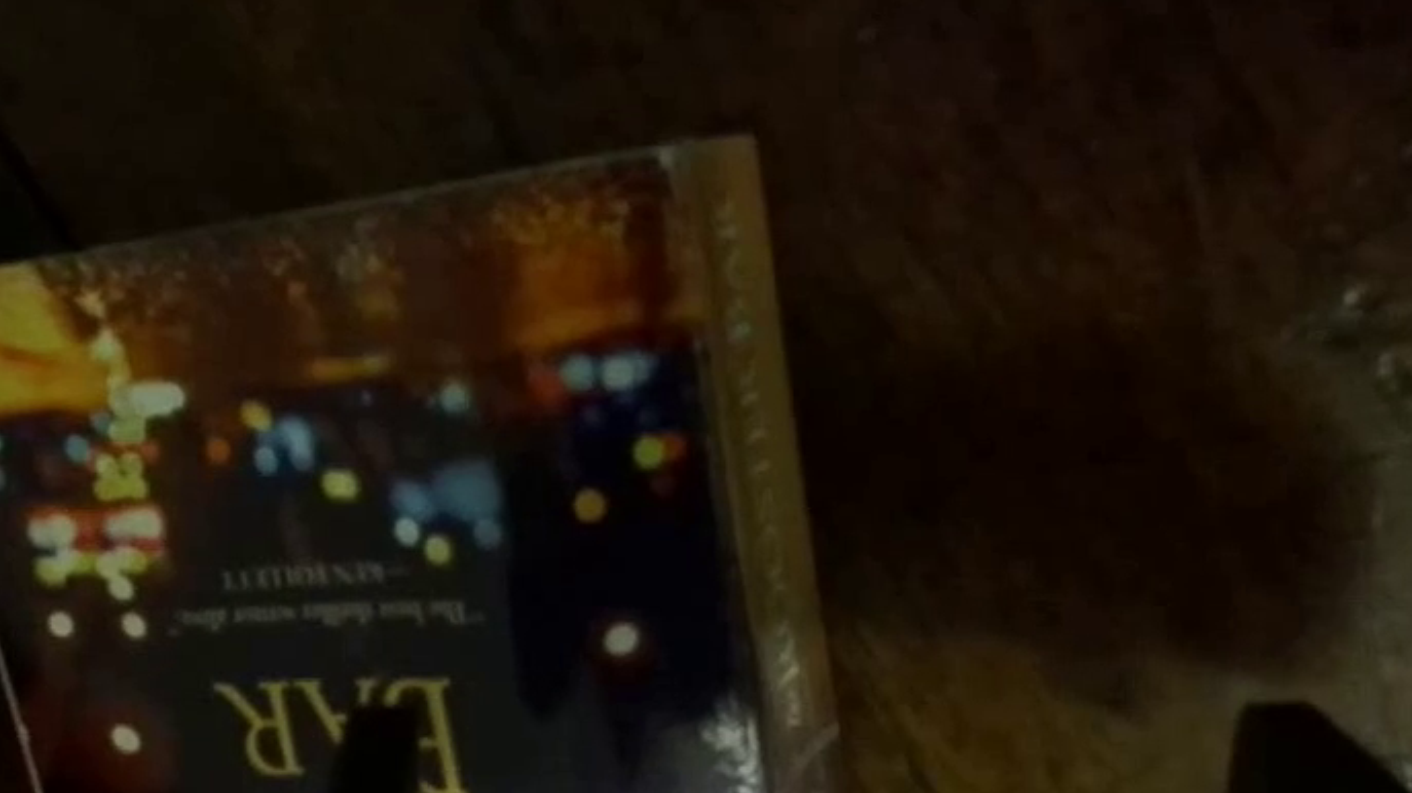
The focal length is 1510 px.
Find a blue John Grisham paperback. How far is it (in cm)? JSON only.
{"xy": [364, 446], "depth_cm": 17.5}
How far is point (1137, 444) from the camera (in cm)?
17.8
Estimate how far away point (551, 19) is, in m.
0.185
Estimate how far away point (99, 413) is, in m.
0.186
